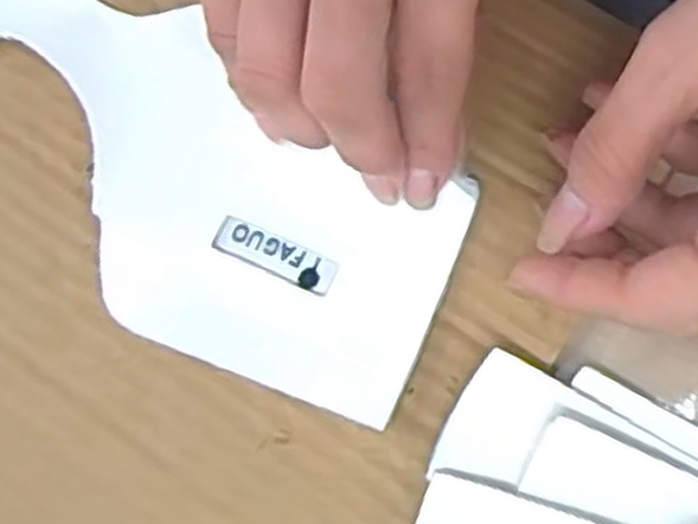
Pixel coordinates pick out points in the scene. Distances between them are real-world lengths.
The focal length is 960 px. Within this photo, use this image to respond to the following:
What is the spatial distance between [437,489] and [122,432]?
8.2cm

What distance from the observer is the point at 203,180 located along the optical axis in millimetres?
270

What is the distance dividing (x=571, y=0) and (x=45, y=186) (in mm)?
164

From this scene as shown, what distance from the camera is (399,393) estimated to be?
248 millimetres

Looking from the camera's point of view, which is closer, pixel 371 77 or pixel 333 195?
pixel 371 77

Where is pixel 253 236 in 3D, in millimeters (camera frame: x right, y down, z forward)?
(-26, -8, 268)

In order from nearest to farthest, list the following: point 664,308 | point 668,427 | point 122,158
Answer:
1. point 664,308
2. point 668,427
3. point 122,158

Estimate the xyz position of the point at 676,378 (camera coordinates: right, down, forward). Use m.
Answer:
(0.086, 0.030, 0.249)

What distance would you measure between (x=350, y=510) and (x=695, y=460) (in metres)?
0.087

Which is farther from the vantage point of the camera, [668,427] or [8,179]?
[8,179]

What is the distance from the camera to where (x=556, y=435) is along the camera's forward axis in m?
0.242

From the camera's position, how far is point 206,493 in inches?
10.00

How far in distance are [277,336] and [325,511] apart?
4.5 centimetres

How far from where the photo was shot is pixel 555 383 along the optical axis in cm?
24.5

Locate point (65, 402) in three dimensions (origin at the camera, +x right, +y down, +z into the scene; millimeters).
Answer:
(-72, 35, 264)

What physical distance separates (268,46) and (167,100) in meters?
0.064

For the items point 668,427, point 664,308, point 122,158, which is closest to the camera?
point 664,308

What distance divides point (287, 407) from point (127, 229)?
0.211 feet

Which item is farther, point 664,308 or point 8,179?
point 8,179

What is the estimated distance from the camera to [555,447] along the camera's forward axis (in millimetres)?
242

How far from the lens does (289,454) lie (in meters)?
0.255

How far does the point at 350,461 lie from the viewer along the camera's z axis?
252mm

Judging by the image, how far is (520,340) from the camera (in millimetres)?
256
